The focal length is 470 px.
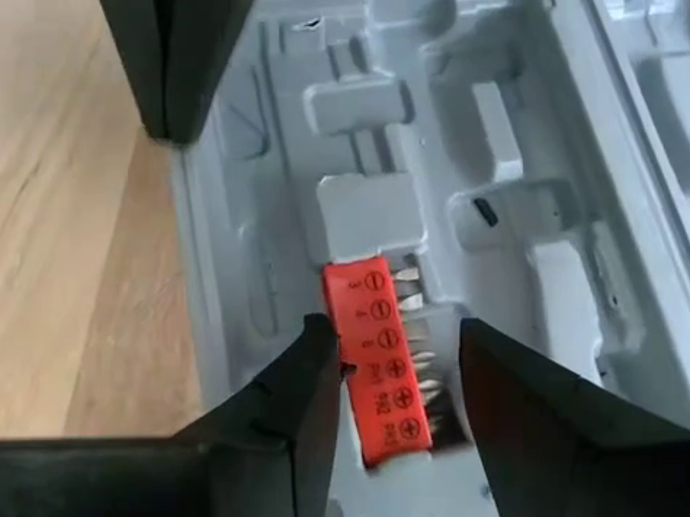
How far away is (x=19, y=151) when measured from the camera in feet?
0.484

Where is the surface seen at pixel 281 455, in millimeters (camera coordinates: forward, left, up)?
(54, 7, -23)

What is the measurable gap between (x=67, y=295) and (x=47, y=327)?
0.033ft

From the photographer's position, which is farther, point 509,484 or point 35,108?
point 35,108

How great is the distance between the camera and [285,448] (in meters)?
0.056

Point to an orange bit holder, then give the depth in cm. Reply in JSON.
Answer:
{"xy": [379, 359], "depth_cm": 11.1}

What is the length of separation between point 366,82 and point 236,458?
0.413ft

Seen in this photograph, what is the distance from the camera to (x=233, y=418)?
0.061 meters

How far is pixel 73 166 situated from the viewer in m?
0.148

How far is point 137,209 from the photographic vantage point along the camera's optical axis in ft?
0.481

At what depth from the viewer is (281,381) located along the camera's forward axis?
0.072 meters

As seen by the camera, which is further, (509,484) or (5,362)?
(5,362)

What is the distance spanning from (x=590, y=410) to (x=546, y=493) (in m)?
0.014

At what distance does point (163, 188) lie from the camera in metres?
0.149

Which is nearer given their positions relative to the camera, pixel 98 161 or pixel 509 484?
pixel 509 484

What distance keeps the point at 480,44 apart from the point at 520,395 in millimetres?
117

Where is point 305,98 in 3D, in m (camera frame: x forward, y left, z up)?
(0.140, 0.012, 0.048)

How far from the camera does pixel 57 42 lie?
0.158 meters
